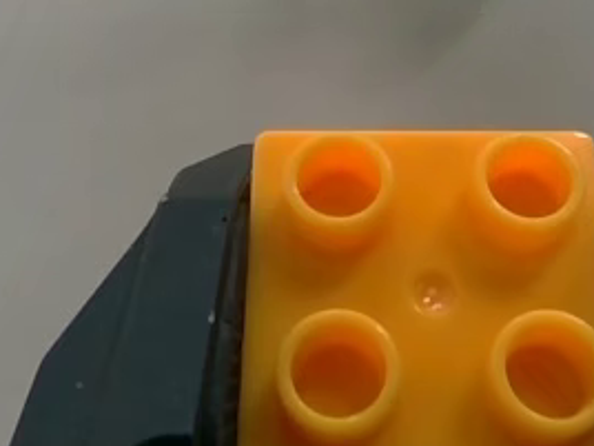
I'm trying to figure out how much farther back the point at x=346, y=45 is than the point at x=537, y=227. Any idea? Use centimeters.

roughly 6.3 cm

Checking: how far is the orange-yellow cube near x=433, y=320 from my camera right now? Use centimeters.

roughly 7.7 cm

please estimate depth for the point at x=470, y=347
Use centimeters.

roughly 7.5 cm

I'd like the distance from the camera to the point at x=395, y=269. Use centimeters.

roughly 7.9 cm

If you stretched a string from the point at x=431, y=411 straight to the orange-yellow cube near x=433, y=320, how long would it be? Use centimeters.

roughly 0.8 cm

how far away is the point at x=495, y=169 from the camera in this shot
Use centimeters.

roughly 8.0 cm

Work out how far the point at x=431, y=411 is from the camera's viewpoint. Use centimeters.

roughly 7.4 cm

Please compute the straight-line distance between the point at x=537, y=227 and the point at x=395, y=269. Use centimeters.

roughly 1.3 cm

